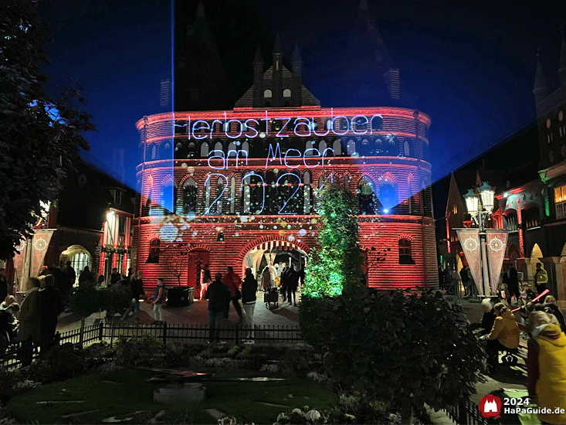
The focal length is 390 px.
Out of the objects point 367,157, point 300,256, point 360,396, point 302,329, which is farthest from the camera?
point 300,256

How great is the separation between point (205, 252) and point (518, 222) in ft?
77.5

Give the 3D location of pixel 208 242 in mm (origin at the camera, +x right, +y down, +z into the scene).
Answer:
(-5308, 2104, 27787)

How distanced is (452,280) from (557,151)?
34.5ft

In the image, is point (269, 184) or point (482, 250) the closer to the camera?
point (482, 250)

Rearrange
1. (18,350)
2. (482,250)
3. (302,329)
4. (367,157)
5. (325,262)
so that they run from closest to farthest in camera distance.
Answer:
(18,350)
(302,329)
(482,250)
(325,262)
(367,157)

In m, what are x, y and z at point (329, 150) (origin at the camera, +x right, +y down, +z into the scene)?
(3.37, -4.52, 28.45)

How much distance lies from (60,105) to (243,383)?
6.12m

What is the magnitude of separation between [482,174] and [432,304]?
38.9m

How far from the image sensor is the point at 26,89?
6344mm

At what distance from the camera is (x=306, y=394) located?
700 centimetres

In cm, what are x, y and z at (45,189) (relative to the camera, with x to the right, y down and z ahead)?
(-390, -38, 645)

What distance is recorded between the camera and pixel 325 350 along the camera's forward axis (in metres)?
5.09

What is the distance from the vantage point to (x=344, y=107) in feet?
93.8

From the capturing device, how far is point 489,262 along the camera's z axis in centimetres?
1265

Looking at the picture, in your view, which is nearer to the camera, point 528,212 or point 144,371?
point 144,371

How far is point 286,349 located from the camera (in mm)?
10852

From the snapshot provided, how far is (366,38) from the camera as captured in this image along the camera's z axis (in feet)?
110

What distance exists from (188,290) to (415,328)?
1926cm

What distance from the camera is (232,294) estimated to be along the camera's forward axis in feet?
45.8

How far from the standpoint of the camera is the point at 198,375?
7690 mm

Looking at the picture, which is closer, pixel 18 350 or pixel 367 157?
pixel 18 350

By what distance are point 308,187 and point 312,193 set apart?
1.73 ft
